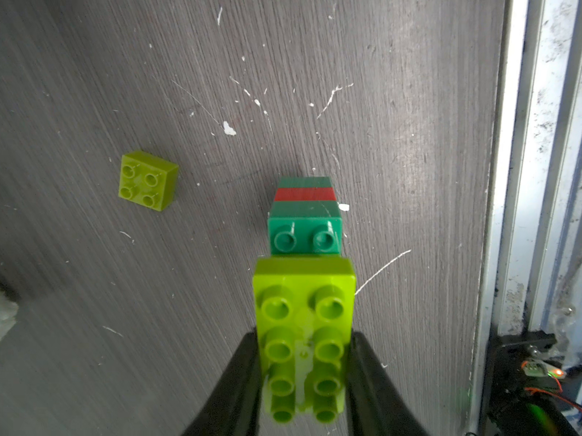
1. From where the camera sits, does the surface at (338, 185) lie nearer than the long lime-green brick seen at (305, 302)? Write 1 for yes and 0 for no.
0
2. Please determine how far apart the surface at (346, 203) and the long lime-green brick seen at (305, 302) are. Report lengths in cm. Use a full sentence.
Measured point to point, the surface at (346, 203) and the long lime-green brick seen at (305, 302) are 13.4 cm apart.
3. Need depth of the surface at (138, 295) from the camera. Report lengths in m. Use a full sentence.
Seen from the camera, the surface at (138, 295) lies at a depth of 0.246 m.
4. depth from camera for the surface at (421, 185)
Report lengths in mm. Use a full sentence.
The surface at (421, 185) appears at a camera distance of 189 mm.
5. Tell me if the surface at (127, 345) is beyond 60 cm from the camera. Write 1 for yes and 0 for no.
0
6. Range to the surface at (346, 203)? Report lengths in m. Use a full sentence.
The depth of the surface at (346, 203) is 0.198 m.
